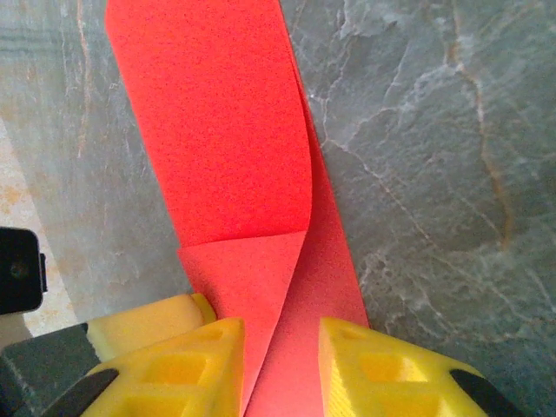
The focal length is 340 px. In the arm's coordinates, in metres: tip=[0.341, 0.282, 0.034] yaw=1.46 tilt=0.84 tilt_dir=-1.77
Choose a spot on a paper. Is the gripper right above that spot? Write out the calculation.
Paper: pixel (217, 130)
Going straight down, the gripper lands at: (317, 310)
Error right in the picture ≈ -0.046 m
Error up in the picture ≈ 0.048 m
Picture right, in the arm's axes = (cos(yaw), sin(yaw)) = (cos(1.46), sin(1.46)) = (0.111, 0.994)
Picture up, in the arm's axes = (-sin(yaw), cos(yaw)) = (-0.994, 0.111)
Move = error right · picture right + error up · picture up = -0.046 · (0.111, 0.994) + 0.048 · (-0.994, 0.111) = (-0.053, -0.040) m
Target = tip + move = (0.341, 0.282) + (-0.053, -0.040) = (0.288, 0.242) m
Length of the move = √((-0.053)² + (-0.040)²) = 0.066 m
Lined up (within 0.02 m)? 0.066 ≥ 0.02, so no
